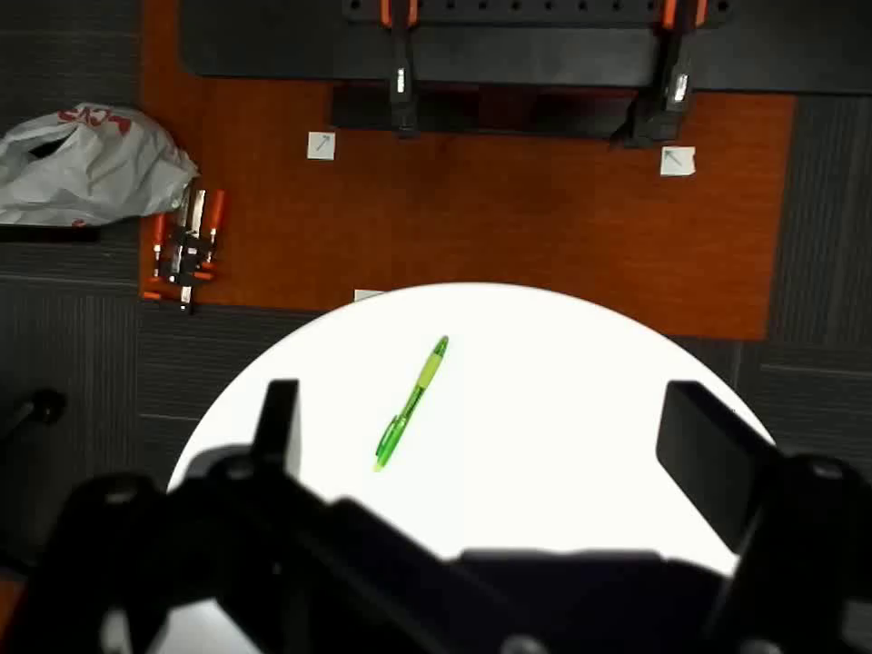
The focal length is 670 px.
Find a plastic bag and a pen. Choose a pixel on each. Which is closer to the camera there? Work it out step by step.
Plastic bag: pixel (75, 168), depth ~ 108.9 cm
Pen: pixel (411, 404), depth ~ 59.4 cm
Depths: 59.4 < 108.9
Closer: pen
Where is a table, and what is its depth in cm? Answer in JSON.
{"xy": [539, 363], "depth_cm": 57.5}
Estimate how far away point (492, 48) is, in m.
0.54
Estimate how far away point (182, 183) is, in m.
1.30
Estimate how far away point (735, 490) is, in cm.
12.9
